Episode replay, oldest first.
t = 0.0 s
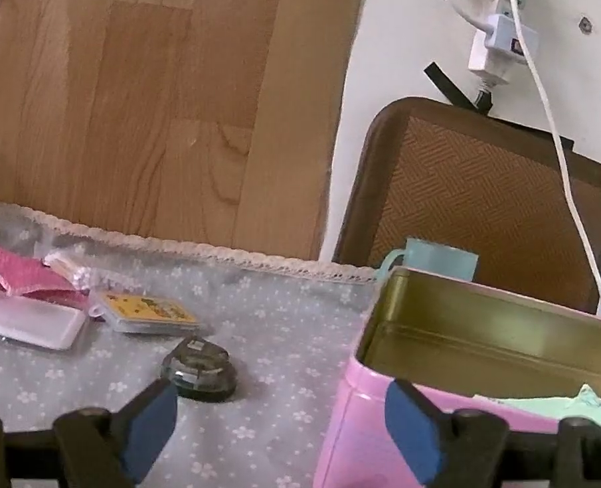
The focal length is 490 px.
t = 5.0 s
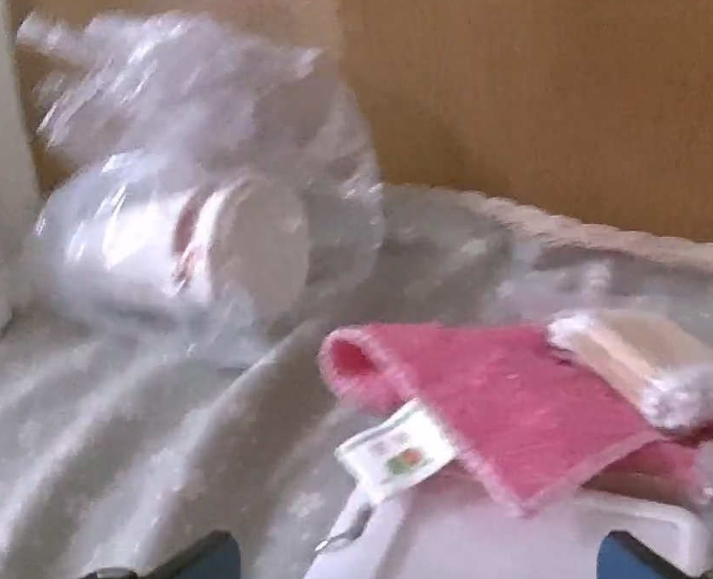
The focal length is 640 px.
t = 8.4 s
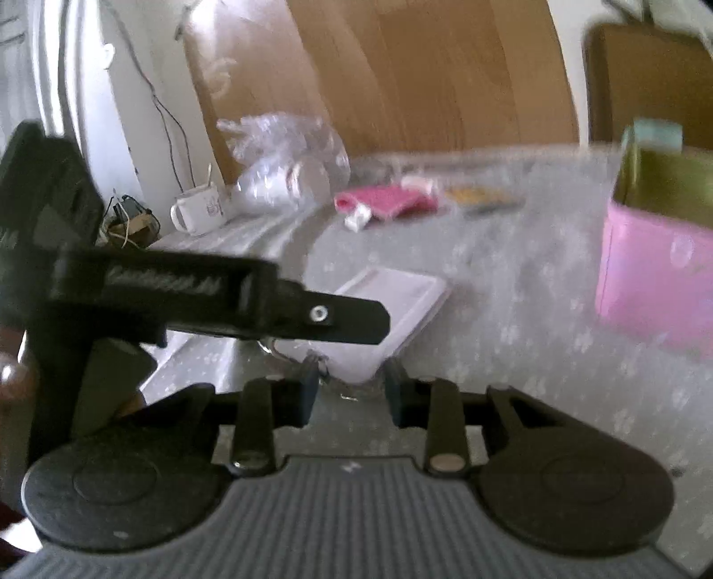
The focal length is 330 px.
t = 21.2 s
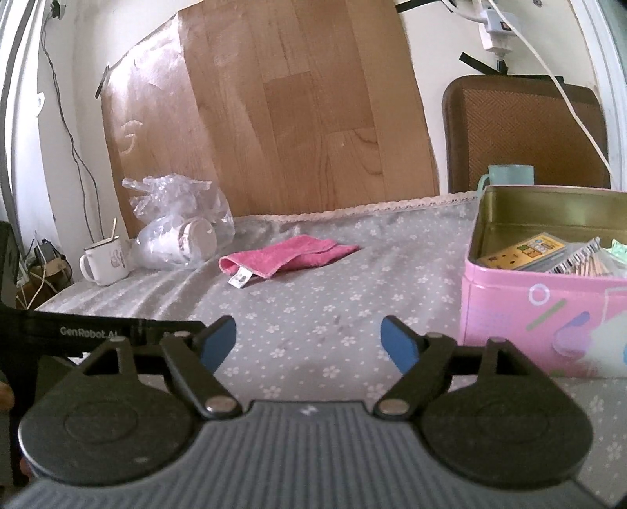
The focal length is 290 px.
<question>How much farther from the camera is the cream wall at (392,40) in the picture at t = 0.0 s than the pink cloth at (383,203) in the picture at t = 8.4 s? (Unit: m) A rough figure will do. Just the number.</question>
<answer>0.13</answer>
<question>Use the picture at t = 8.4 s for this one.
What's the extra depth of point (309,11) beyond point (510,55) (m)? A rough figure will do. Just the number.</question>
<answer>0.07</answer>
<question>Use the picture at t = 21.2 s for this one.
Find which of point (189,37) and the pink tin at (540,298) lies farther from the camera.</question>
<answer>point (189,37)</answer>
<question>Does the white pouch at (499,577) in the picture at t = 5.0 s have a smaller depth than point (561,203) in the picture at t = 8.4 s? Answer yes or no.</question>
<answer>Yes</answer>
